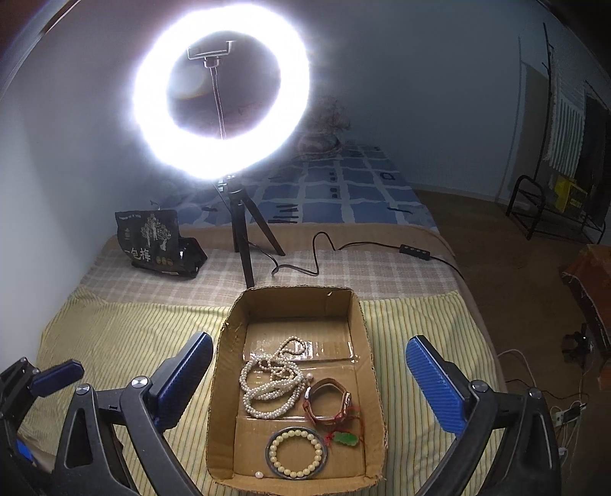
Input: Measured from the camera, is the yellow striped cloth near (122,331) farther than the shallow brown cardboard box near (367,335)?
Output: yes
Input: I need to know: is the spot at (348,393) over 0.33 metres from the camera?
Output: no
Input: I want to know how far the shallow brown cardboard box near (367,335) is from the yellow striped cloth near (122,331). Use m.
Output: approx. 0.436 metres
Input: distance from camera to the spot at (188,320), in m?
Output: approx. 0.365 metres
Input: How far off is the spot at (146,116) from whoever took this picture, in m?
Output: approx. 0.244 metres
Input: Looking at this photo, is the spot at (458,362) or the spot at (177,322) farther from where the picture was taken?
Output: the spot at (177,322)
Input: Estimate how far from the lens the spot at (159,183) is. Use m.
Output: approx. 0.801 metres
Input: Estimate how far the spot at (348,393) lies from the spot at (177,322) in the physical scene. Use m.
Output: approx. 0.305 metres
